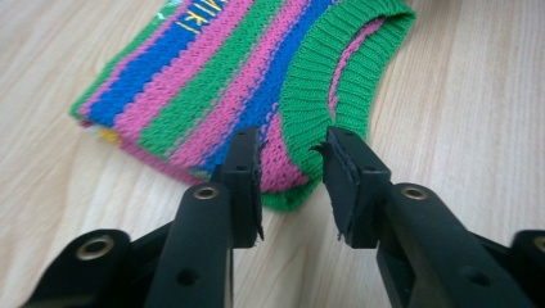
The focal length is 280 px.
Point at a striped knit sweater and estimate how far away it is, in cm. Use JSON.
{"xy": [233, 64], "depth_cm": 14.8}
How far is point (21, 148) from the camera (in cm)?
15.4
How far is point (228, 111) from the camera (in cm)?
13.5
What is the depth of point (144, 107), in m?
0.139
